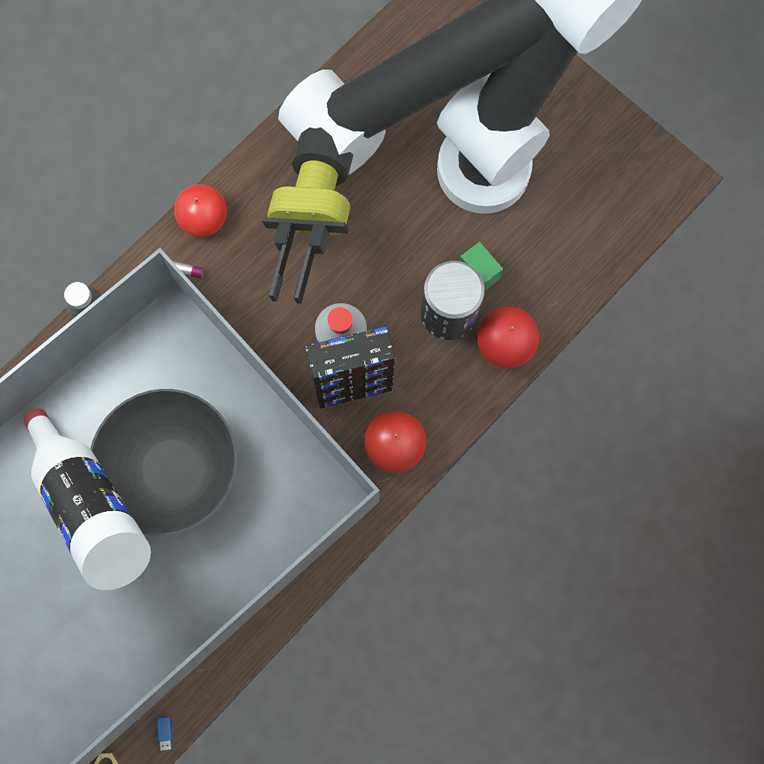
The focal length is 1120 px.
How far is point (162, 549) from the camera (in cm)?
139.6
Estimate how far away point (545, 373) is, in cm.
225.4
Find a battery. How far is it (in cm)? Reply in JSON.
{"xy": [190, 270], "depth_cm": 146.7}
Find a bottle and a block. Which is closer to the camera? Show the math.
Bottle: at (85, 507), depth ≈ 121.0 cm
Block: at (483, 264), depth ≈ 144.2 cm
Comparison: 121.0 < 144.2
Closer to the camera: bottle
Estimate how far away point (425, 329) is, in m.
1.467
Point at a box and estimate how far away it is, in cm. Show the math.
Location: (352, 367)
Edge pixels: (313, 377), (394, 357)
Apparent size = √((394 - 313)² + (377 - 357)²) = 83 px
Real size ≈ 9.6 cm
Depth = focal length · real size / apparent size = 1120 · 9.6 / 83 = 129.5 cm
